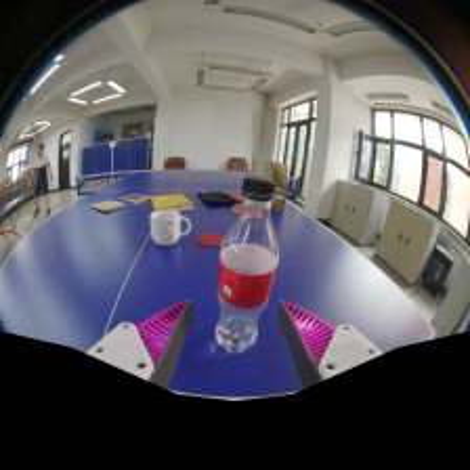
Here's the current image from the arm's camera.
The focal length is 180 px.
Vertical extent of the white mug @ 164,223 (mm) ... 84
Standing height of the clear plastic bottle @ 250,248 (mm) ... 239
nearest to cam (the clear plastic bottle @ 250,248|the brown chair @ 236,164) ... clear plastic bottle
